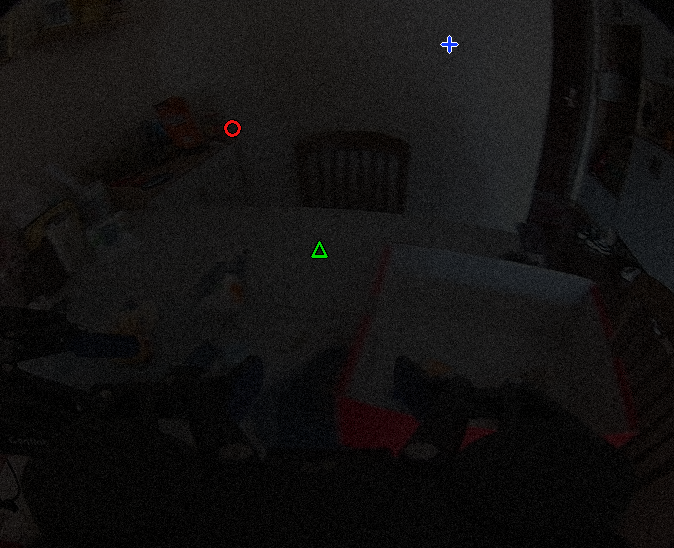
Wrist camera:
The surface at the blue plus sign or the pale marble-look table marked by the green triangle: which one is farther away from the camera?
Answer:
The surface at the blue plus sign.
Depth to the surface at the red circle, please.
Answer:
Approx. 1187 mm.
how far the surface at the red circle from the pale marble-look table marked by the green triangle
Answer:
Approx. 977 mm.
